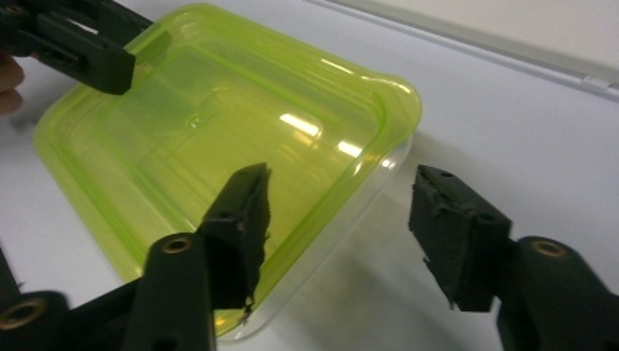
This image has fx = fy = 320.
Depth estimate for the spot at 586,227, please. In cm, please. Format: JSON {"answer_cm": 12.4}
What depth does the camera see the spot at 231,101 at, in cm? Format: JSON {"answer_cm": 18.5}
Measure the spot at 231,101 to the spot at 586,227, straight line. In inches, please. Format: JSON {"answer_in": 7.0}
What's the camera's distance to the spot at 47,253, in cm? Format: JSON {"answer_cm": 18.0}
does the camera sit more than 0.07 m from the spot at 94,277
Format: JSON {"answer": true}
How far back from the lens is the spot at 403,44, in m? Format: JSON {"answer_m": 0.193}
